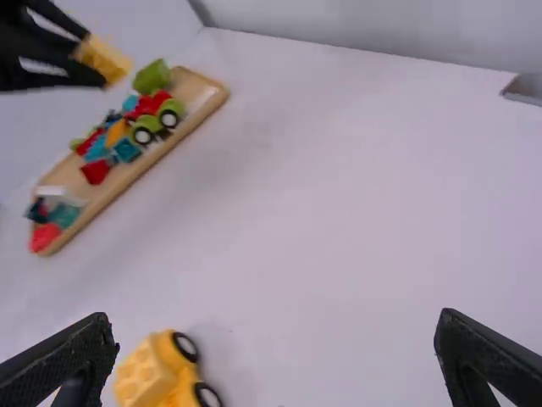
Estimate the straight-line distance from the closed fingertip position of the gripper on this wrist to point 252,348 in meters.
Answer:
0.163

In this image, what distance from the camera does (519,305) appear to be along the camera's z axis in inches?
7.21

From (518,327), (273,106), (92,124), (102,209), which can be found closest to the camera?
(518,327)

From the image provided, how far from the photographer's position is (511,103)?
0.267 meters

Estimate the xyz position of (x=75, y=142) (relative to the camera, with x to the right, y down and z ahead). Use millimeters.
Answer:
(-378, -126, 635)

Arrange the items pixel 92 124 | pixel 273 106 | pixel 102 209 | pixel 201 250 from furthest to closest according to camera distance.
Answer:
pixel 92 124, pixel 102 209, pixel 273 106, pixel 201 250

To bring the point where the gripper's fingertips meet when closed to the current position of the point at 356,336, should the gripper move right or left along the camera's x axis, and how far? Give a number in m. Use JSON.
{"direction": "right", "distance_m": 0.054}

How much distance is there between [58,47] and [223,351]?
0.855ft

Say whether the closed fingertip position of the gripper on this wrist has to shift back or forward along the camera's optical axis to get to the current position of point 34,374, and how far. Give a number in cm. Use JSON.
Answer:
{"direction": "back", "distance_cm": 2.9}

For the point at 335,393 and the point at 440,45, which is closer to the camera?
the point at 335,393

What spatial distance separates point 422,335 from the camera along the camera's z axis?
0.197 m

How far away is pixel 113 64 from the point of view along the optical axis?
23.0cm

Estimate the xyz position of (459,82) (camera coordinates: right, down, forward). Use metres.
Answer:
(0.174, -0.116, 0.306)

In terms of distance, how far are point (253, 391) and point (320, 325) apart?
63 millimetres

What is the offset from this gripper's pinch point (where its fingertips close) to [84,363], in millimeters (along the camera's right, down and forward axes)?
(-47, 4, -14)

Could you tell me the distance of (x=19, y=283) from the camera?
0.465 meters

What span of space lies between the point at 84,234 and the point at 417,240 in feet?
1.418

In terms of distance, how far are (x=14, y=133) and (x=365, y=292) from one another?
800 mm

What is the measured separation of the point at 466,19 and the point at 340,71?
0.140 m

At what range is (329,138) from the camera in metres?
0.342

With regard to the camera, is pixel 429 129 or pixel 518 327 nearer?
pixel 518 327

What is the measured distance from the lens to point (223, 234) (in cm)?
32.9

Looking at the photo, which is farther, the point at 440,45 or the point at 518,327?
the point at 440,45

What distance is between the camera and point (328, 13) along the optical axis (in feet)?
1.492

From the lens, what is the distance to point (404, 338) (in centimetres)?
20.0

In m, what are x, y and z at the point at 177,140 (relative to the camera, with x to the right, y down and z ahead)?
(-0.139, -0.098, 0.488)

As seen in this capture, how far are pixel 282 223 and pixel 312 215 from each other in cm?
2.9
